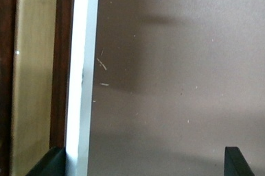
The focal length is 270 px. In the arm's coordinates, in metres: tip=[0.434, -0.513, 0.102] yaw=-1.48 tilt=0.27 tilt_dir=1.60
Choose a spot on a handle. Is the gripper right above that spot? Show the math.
Handle: at (83, 52)
Where the gripper would land: (184, 108)
Offset right in the image ≈ -0.021 m
Offset up in the image ≈ 0.066 m
Image right, in the arm's axes = (cos(yaw), sin(yaw)) = (cos(-1.48), sin(-1.48)) = (0.091, -0.996)
Image up, in the arm's axes = (-sin(yaw), cos(yaw)) = (0.996, 0.091)
Move = offset right × image right + offset up × image up = -0.021 × (0.091, -0.996) + 0.066 × (0.996, 0.091) = (0.064, 0.027) m
New position = tip + move = (0.434, -0.513) + (0.064, 0.027) = (0.498, -0.486) m
Length of the move = √(0.064² + 0.027²) = 0.069 m
Lined up (within 0.02 m)? 0.069 ≥ 0.02, so no
